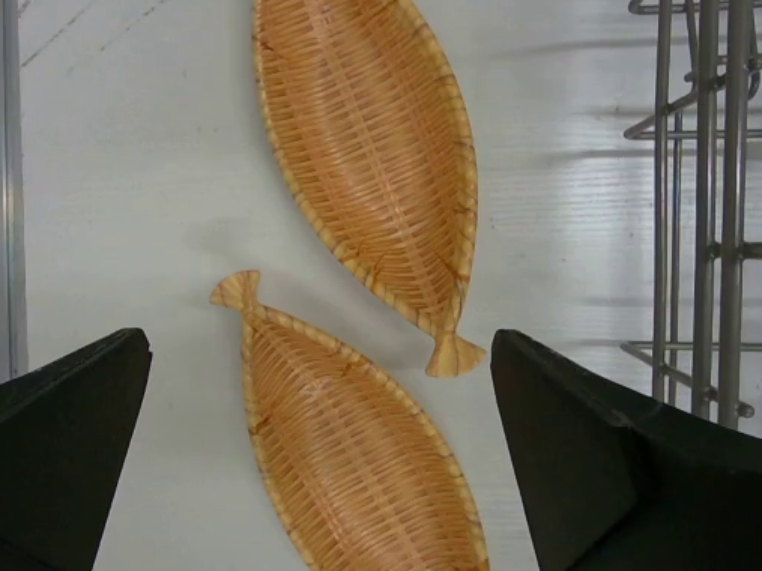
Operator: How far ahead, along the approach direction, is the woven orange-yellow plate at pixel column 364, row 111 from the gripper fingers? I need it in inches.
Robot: about 8.3 in
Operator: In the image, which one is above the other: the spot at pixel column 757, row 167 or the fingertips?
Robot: the spot at pixel column 757, row 167
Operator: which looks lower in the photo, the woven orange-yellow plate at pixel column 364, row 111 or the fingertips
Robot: the fingertips
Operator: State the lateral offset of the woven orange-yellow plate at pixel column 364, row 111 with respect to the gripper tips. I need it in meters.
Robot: 0.016 m to the right
